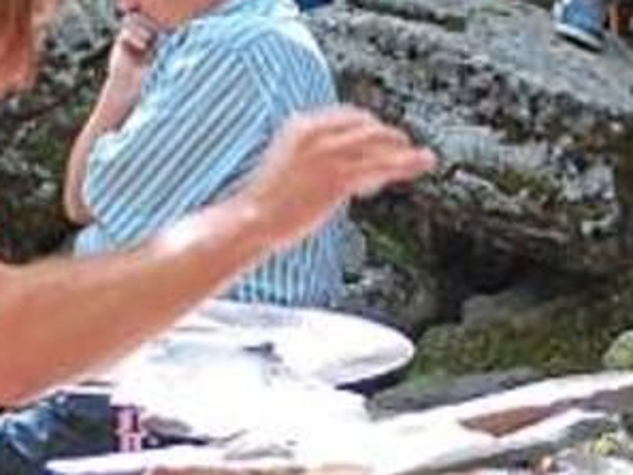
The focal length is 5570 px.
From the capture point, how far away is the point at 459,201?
13115 mm

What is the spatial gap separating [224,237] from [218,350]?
162cm

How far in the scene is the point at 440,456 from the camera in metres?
7.08

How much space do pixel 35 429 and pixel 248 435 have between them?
330 centimetres

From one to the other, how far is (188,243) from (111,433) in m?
4.05

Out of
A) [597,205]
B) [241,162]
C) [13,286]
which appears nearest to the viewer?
[13,286]

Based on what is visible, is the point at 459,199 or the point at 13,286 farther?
the point at 459,199

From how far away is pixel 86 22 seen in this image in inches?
551

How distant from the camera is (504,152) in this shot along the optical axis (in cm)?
1301

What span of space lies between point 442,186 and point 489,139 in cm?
17

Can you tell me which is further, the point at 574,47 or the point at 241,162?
the point at 574,47

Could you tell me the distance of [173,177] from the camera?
36.2ft

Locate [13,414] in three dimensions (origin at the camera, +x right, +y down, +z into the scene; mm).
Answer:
(-587, 343, 10833)

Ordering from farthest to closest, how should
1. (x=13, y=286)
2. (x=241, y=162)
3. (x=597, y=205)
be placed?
(x=597, y=205), (x=241, y=162), (x=13, y=286)

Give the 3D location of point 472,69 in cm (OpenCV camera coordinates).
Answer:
(36, -39, 1307)

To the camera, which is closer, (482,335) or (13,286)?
(13,286)

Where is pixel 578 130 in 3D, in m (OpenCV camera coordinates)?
(0.61, -0.25, 12.94)

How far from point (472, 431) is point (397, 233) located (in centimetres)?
651

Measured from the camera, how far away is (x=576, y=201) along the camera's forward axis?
12995 mm

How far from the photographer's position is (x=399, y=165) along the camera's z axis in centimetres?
657

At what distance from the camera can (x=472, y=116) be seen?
13.1 metres

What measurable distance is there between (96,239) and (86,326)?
4.87m

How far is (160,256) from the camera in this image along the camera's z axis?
6589mm
